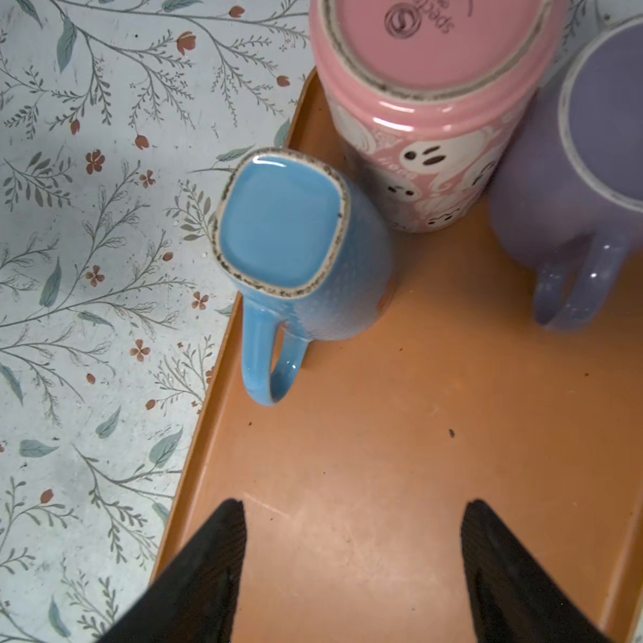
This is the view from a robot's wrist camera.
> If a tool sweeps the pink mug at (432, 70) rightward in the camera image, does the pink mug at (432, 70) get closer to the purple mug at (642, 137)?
Yes
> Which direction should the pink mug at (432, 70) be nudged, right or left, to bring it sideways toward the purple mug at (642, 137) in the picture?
Right
